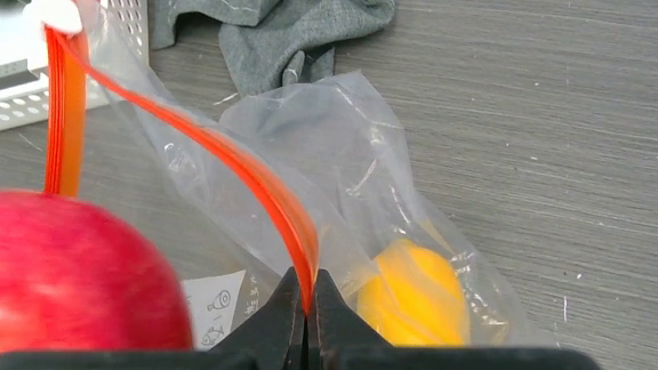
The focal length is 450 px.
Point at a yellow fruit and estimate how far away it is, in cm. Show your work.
Position in the image: (412, 304)
Opposite edges: (359, 292), (463, 292)
Span in the image = 463 - 359 = 104 px
Physical span: about 6.3 cm
Distance = focal length * physical span / span in the image = 450 * 6.3 / 104 = 27.3 cm
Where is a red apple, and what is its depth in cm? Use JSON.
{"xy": [54, 273], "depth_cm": 8.9}
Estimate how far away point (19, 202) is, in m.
0.100
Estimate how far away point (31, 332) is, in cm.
8.2
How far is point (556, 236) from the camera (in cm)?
31.3
